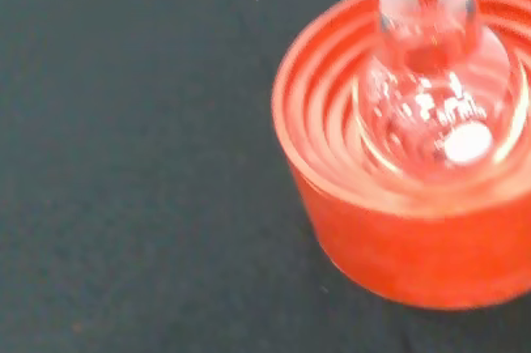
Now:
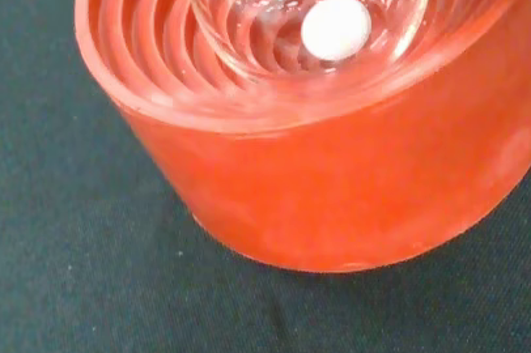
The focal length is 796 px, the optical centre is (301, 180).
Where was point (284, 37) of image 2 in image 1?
[422, 145]
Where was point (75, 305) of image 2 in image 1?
[247, 324]
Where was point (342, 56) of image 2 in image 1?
[465, 161]
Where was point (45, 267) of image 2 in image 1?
[220, 294]
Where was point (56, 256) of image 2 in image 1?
[228, 287]
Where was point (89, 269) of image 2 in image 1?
[255, 298]
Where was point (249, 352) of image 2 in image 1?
out of view
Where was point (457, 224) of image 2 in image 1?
out of view
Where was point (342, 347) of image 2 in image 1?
out of view
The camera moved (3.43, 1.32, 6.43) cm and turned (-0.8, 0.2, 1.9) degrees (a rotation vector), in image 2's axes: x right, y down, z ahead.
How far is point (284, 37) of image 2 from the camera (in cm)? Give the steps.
In image 1: (422, 145)
Lens distortion: small
Corrected for the turn = (422, 145) rotated by (0.8, -0.2, -1.9) degrees = (418, 130)
Parallax in x = 418 − 284 = 134 px
Pixels from centre = 418 − 301 = 117 px
Depth = (focal length × move right − pixels from centre × move ahead) / parallax = (796 × 3.43 − 117 × 6.43) / 134 = (2730.28 − 752.31) / 134 = 1977.97 / 134 = 14.8 cm
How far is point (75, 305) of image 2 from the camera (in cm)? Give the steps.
In image 1: (247, 324)
Lens distortion: small
Corrected for the turn = (247, 324) rotated by (0.8, -0.2, -1.9) degrees = (249, 314)
Parallax in x = 249 − 75 = 174 px
Pixels from centre = 249 − 301 = -52 px
Depth = (focal length × move right − pixels from centre × move ahead) / parallax = (796 × 3.43 − (-52) × 6.43) / 174 = (2730.28 − (-334.36)) / 174 = 3064.64 / 174 = 17.6 cm
